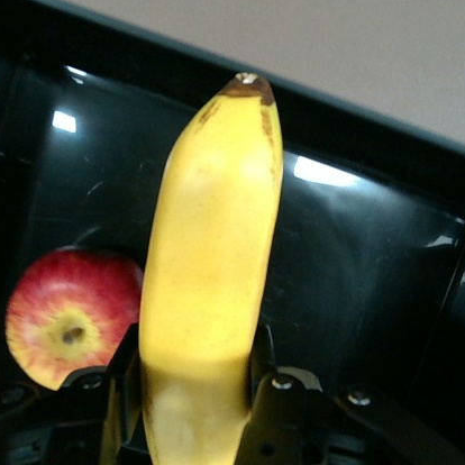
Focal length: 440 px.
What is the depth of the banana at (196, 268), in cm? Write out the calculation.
Real size: about 3.5 cm
Opposite edges: (147, 261), (265, 278)
Size in the image = sqrt((265 - 147)^2 + (278 - 261)^2) = 119 px
Distance = focal length * real size / size in the image = 440 * 3.5 / 119 = 12.9 cm
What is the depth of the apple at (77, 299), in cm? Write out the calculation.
Real size: about 6.9 cm
Opposite edges: (27, 373), (111, 251)
Size in the image = sqrt((111 - 27)^2 + (373 - 251)^2) = 148 px
Distance = focal length * real size / size in the image = 440 * 6.9 / 148 = 20.5 cm
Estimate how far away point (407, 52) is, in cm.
26.6
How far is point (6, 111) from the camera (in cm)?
25.5
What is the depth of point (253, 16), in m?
0.26
